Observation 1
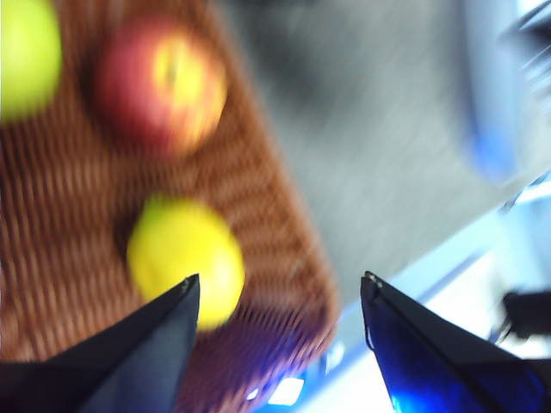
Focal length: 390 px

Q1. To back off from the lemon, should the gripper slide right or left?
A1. right

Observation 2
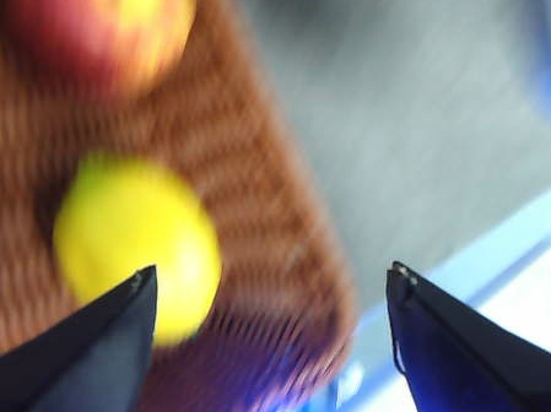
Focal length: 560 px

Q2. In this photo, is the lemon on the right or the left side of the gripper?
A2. left

